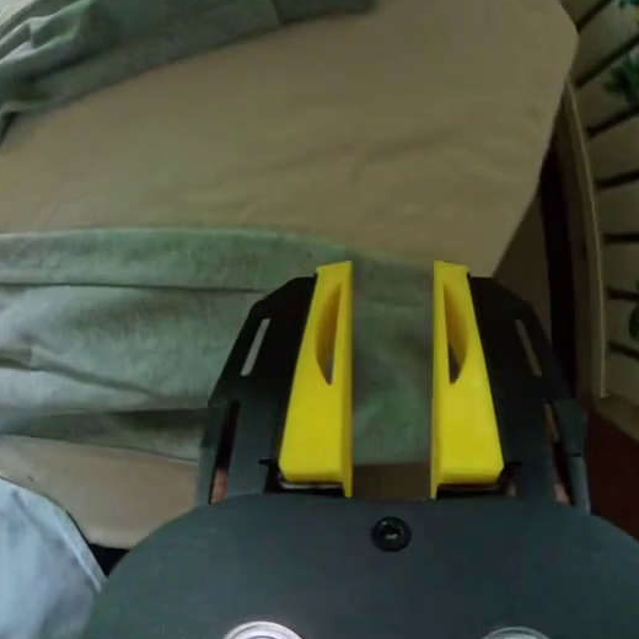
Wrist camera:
### What distance separates point (x=236, y=106) from the camera?
A) 43.2 cm B) 6.4 cm C) 12.1 cm D) 22.8 cm
D

### I need to know: is point (x=621, y=96) nearer the camera than point (x=468, y=73) is?
A) No B) Yes
A

### From point (x=450, y=231), how far is point (x=236, y=106)?
A) 31.4 cm B) 18.9 cm C) 52.4 cm D) 87.2 cm
B

### How far back from the lens is point (x=258, y=146)?
A) 13.0 cm B) 23.2 cm C) 41.3 cm
B

### How far off is point (x=450, y=231) from whoever took this picture?
A) 12.2 cm B) 6.5 cm C) 22.7 cm
C

### Range to point (x=395, y=148)?
A) 83.7 cm B) 162.9 cm C) 43.0 cm D) 22.1 cm
D

